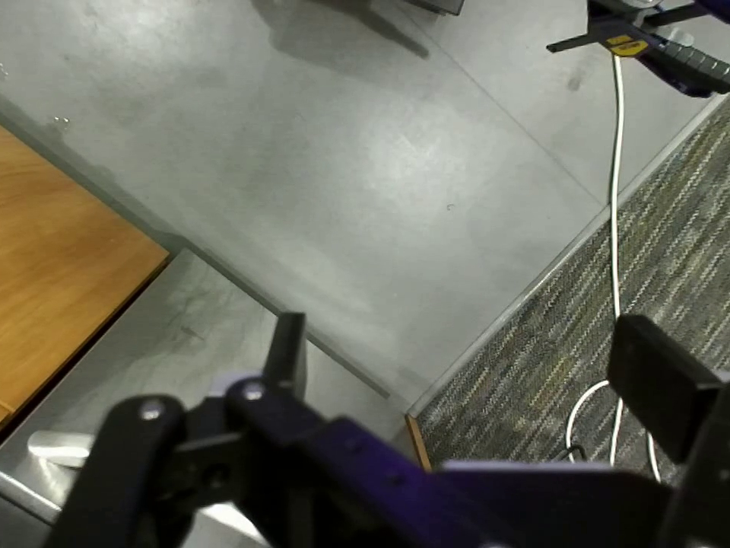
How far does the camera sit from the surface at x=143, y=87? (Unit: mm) 1061 mm
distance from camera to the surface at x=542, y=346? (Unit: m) 1.357 m
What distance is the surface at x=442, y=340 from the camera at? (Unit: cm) 129.8 cm
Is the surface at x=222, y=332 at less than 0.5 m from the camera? no
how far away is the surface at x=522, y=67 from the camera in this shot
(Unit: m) 1.110 m
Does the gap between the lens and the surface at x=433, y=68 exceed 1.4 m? no
